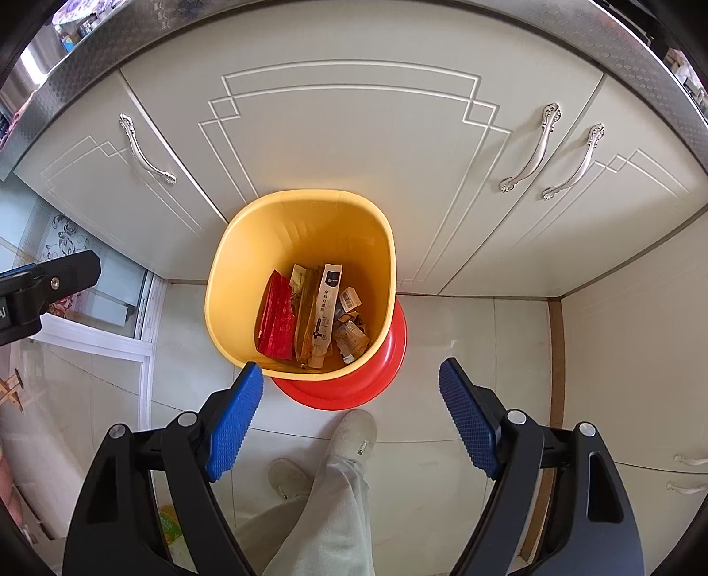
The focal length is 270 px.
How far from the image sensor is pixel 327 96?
0.187 metres

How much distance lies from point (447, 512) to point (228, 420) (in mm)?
871

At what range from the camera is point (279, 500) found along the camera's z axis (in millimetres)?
607

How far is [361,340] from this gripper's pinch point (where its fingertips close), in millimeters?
314

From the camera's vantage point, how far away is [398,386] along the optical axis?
703 millimetres

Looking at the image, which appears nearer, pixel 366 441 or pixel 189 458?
pixel 189 458

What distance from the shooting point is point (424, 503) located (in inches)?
23.56

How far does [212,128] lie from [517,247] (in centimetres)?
48.6

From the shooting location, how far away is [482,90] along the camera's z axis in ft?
0.517

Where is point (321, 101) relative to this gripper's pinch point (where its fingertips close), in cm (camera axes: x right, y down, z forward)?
(-2.9, -20.1, 6.3)

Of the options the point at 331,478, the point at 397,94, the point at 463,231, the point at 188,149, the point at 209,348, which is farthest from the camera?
the point at 209,348

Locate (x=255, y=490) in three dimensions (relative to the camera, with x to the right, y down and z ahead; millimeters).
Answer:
(-297, 600, 616)

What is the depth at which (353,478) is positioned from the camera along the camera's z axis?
50.8 cm

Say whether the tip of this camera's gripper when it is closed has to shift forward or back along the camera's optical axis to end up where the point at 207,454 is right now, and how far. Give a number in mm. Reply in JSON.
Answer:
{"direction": "back", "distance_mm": 69}

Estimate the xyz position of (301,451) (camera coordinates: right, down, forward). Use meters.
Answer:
(-0.146, 0.448, 0.657)

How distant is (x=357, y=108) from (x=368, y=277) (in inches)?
10.23

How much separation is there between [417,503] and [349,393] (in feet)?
1.603

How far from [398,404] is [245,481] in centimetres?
52.5

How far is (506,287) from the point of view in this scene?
0.624 m

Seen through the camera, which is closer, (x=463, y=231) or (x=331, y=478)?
(x=463, y=231)

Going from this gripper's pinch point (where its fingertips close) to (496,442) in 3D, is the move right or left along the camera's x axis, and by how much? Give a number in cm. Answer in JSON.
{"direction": "right", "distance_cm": 4.1}

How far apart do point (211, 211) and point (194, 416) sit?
38.9 centimetres

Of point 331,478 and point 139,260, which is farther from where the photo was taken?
point 139,260

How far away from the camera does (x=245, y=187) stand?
320mm

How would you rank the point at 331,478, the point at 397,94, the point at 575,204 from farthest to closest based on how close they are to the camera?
the point at 331,478, the point at 575,204, the point at 397,94

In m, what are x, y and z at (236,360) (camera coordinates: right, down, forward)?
(-0.119, 0.070, 0.251)

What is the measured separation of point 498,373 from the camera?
70.0 cm
